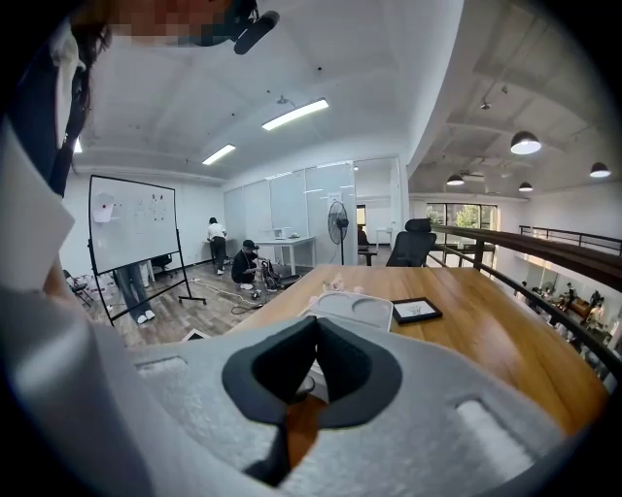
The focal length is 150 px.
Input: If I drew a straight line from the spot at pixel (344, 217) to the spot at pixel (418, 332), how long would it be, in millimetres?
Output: ~2553 millimetres
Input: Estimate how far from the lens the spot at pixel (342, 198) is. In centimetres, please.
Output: ~281.1 centimetres
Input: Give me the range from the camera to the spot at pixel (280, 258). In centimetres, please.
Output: ~358.1 centimetres
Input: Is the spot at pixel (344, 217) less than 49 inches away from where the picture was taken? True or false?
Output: false
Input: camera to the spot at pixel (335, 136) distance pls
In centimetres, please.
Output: ~265.1 centimetres
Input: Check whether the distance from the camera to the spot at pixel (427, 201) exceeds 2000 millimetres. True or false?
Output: true
